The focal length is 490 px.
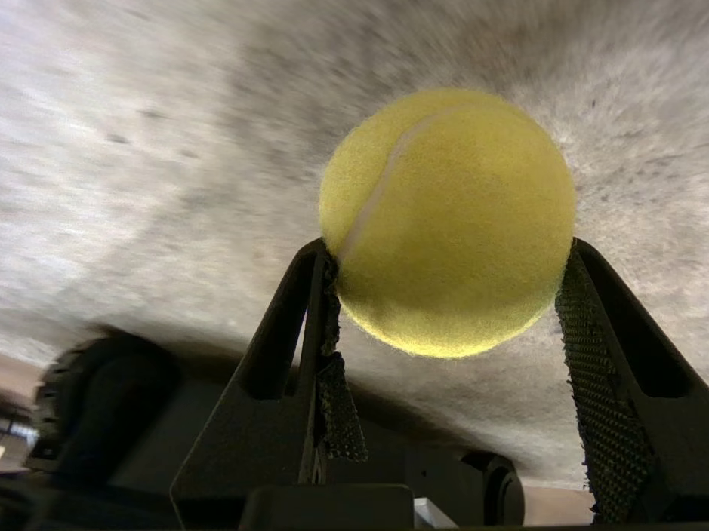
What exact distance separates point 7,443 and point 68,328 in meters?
1.002

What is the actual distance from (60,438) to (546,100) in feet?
1.761

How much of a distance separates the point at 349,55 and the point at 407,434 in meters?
0.599

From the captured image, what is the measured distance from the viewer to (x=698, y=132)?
0.580 ft

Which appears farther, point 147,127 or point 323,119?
point 147,127

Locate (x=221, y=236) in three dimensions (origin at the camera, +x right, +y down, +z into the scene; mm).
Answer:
(-87, -20, 337)

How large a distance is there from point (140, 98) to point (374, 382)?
37.5cm

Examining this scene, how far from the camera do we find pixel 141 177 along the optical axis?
0.299m

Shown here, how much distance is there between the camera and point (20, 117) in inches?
10.80

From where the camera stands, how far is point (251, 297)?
1.362ft

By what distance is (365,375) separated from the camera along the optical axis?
1.692 feet

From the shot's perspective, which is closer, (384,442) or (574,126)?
(574,126)

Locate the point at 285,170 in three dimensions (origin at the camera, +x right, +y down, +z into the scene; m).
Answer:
(-0.035, -0.050, 0.261)

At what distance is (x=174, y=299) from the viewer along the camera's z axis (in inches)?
18.00

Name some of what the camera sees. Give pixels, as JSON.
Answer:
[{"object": "tennis ball", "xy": [448, 219]}]

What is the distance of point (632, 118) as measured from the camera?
0.587ft

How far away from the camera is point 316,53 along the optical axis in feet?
0.627
